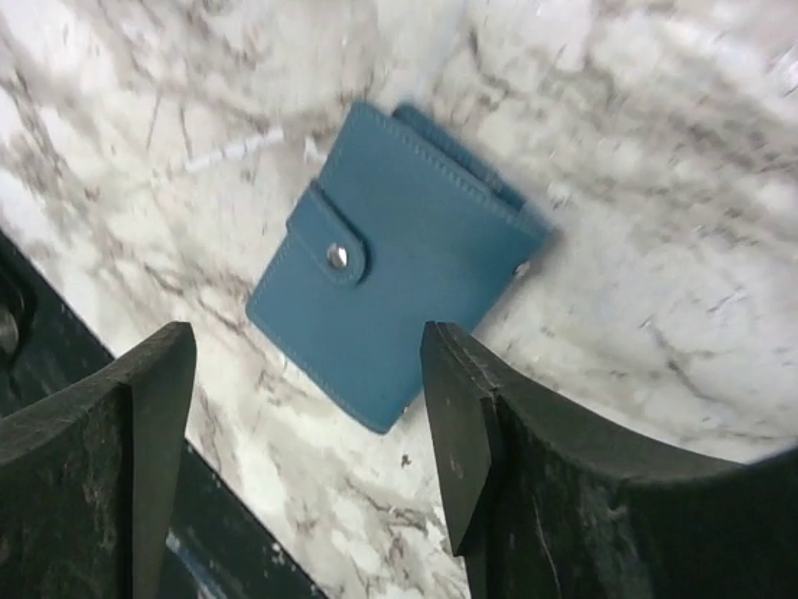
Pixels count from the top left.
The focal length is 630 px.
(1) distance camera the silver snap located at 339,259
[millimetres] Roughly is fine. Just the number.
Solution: 228
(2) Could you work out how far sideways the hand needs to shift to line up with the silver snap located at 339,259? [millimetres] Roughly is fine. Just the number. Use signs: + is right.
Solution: 8
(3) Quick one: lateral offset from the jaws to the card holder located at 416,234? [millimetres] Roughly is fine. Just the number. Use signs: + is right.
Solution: 34
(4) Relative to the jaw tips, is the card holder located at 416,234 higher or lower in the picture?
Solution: higher
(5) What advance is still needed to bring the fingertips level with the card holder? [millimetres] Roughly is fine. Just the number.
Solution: 61
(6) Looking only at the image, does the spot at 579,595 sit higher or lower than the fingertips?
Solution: lower
